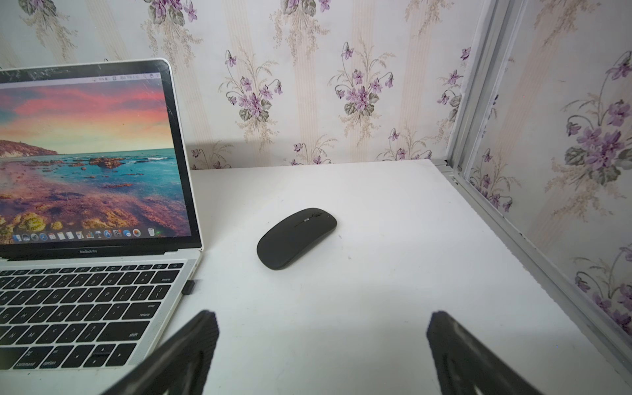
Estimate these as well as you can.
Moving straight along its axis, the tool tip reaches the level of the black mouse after 6.7 in.
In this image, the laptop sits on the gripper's left.
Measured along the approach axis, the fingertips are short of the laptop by 6.6 in.
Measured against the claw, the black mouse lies left.
